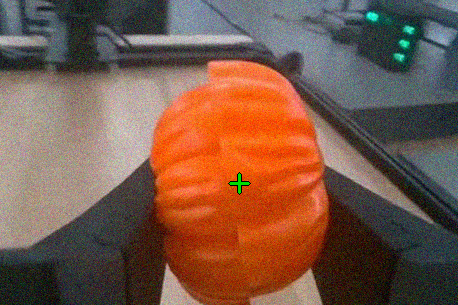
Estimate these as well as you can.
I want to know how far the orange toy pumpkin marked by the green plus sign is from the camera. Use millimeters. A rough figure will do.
79 millimetres.

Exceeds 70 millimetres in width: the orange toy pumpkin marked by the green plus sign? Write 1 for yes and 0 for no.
0

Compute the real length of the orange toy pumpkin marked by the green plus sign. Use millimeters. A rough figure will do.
56 millimetres.

